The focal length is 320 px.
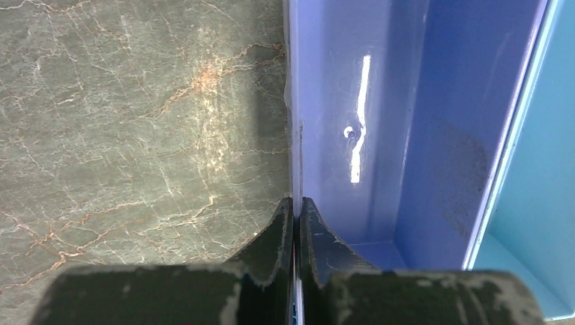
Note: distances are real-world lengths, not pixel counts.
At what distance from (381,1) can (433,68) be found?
4.1 centimetres

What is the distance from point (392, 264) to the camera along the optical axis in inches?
7.94

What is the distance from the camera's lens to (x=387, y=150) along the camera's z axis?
18.9cm

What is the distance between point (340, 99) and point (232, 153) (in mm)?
69

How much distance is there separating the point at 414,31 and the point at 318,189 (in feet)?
0.33

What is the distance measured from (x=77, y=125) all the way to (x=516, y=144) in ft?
0.81

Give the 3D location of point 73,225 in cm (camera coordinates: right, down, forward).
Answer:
(-13.3, 3.9, 20.5)

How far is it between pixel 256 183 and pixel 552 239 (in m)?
0.17

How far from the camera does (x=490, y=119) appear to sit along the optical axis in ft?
0.38

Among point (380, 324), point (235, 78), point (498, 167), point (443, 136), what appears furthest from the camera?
point (235, 78)

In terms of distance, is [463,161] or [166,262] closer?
[463,161]

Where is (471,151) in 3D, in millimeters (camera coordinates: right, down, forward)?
(75, -4, 129)

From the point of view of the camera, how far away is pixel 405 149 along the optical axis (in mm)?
188

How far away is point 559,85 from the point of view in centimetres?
15.4

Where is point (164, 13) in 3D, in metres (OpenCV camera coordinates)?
(-0.059, -0.072, 0.158)

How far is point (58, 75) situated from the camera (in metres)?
0.17

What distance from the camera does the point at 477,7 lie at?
12.0 cm

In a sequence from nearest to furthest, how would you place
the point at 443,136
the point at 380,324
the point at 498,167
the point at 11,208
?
the point at 380,324 → the point at 498,167 → the point at 443,136 → the point at 11,208

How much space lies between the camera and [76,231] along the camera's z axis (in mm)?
207

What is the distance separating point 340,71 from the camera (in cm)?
16.6

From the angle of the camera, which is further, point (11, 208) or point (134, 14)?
point (11, 208)

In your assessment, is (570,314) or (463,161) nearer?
(463,161)

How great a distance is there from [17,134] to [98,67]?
6.0 cm
